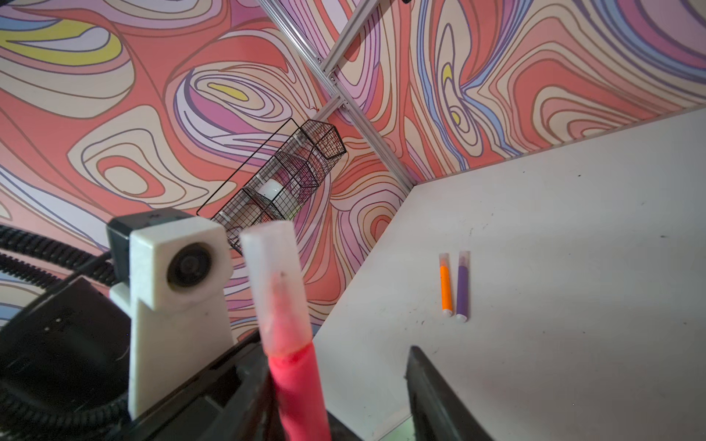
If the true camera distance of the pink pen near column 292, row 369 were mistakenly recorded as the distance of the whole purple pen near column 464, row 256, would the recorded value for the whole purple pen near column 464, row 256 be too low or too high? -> Too low.
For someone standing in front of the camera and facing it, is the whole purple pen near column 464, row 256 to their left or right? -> Left.
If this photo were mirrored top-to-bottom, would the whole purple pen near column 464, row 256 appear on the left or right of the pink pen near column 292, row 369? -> Right.
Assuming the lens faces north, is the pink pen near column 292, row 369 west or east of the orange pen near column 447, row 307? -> West.
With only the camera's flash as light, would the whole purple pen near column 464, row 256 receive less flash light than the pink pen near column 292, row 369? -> Yes.
